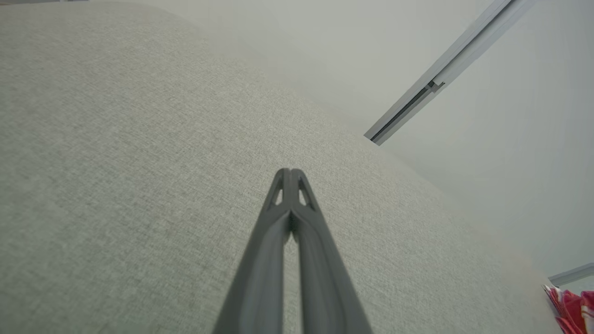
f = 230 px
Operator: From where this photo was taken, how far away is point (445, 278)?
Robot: 24.7 centimetres, roughly.
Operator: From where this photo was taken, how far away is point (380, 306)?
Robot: 18.1 centimetres, roughly.
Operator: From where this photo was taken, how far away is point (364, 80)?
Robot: 65.5 centimetres, roughly.
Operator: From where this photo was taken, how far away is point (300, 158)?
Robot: 25.7 centimetres, roughly.
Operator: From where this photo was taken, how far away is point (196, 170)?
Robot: 17.8 centimetres, roughly.
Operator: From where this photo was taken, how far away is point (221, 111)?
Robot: 24.2 centimetres, roughly.
